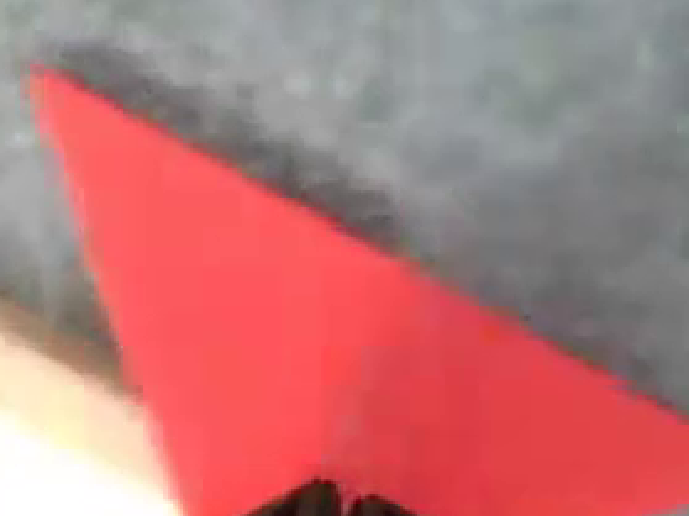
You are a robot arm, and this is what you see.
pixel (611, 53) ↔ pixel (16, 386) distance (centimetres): 7.9
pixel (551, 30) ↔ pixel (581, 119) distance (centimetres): 1.1
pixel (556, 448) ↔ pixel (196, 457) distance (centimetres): 4.4
